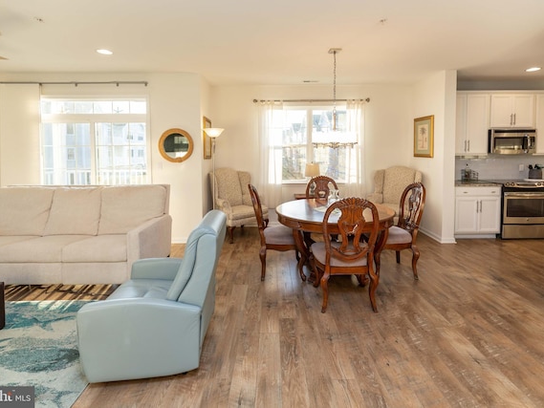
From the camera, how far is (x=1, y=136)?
5.95 meters

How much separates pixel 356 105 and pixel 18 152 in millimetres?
5296

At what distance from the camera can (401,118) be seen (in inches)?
282

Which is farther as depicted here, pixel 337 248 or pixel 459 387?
pixel 337 248

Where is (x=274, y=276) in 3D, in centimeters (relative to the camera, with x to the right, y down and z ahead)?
(3, 78, 441)

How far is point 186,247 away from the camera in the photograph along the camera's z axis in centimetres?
233

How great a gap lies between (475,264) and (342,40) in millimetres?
2994

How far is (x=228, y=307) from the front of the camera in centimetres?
350

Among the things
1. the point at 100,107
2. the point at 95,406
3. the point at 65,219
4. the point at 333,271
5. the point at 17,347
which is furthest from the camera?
the point at 100,107

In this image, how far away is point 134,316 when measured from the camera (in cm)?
223

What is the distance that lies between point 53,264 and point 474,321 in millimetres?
3709

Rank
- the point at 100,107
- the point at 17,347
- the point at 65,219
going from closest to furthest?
1. the point at 17,347
2. the point at 65,219
3. the point at 100,107

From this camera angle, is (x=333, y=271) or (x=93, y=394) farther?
(x=333, y=271)

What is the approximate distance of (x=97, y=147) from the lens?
607 centimetres

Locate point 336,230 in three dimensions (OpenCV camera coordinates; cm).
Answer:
(52, 22, 335)

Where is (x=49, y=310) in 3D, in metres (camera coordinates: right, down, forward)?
(-1.85, 0.88, 3.42)

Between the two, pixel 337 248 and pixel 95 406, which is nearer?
pixel 95 406

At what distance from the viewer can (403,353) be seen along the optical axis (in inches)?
105

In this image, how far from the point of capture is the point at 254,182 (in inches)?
280

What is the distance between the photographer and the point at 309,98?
7.08m

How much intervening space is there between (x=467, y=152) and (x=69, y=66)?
19.5 ft

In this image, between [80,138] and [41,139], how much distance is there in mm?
550

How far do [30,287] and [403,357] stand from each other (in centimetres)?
353
